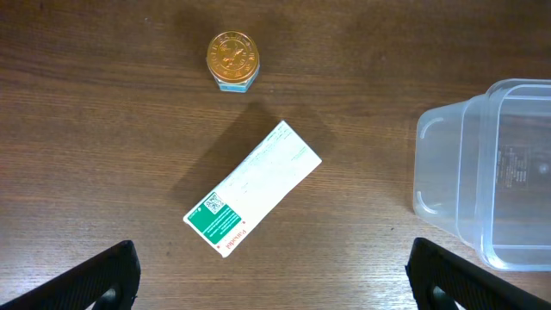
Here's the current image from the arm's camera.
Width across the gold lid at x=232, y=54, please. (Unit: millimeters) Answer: approx. 39 millimetres
